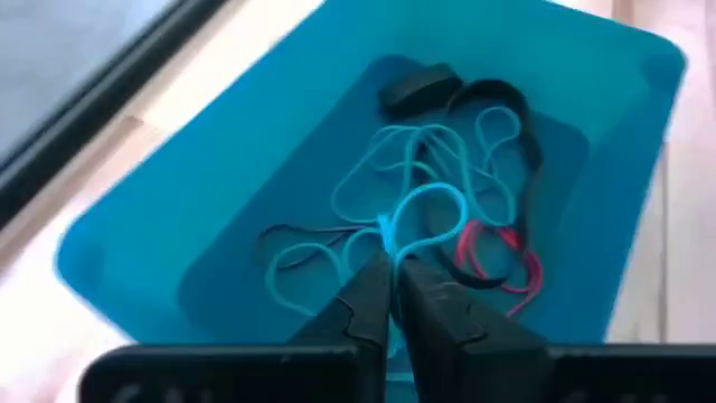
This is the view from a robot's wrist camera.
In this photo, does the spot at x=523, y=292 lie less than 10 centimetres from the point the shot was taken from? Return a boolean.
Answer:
False
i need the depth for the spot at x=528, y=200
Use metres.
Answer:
Approximately 0.212 metres.
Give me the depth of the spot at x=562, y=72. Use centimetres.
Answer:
Approximately 22.4 centimetres.
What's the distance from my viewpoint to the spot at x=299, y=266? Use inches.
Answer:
Approximately 7.8 inches.
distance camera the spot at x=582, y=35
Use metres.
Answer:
Approximately 0.205 metres.
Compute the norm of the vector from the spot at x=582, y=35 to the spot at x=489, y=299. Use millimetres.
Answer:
Approximately 159 millimetres.
